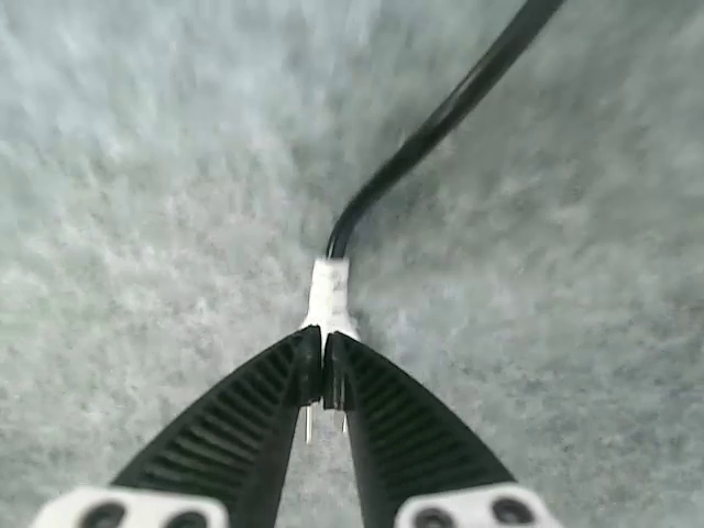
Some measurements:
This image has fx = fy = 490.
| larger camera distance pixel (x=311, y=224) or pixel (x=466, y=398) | pixel (x=466, y=398) |
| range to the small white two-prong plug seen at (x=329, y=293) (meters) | 0.134 |
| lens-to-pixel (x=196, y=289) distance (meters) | 0.141 |
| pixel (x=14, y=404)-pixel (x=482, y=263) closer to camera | pixel (x=482, y=263) |
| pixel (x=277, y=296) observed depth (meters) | 0.141 |
